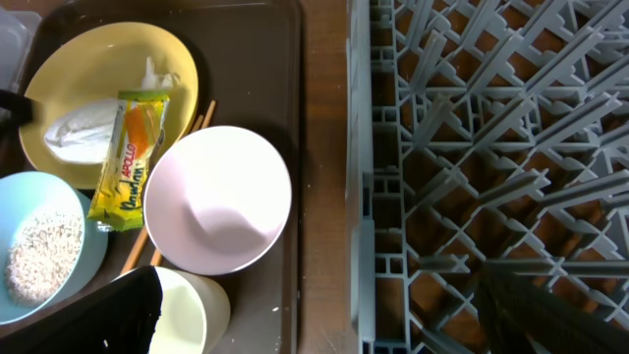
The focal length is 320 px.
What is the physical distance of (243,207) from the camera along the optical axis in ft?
0.944

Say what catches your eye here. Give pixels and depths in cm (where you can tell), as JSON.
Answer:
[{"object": "rice scraps", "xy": [39, 250], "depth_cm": 28.2}, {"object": "white-pink bowl", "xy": [217, 197], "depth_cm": 28.8}, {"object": "white cup", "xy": [192, 310]}]

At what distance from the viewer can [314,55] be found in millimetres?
335

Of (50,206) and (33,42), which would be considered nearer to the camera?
(50,206)

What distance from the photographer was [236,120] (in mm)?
318

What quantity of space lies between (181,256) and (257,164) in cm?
9.4

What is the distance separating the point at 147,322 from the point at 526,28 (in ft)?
1.196

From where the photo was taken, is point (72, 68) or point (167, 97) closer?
point (167, 97)

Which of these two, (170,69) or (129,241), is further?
(170,69)

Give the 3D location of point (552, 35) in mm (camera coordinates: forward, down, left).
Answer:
(309, -137, -236)

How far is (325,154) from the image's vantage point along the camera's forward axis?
303 millimetres

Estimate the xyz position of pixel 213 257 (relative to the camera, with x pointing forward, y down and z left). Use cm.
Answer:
(26.0, 6.7, 8.0)

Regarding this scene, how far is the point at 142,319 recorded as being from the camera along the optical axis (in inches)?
3.42

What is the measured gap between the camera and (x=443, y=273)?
0.845 feet

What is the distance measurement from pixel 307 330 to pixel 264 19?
31.7 centimetres

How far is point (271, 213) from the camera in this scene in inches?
10.86

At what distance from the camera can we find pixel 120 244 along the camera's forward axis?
0.957 feet

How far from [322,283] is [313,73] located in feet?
0.675
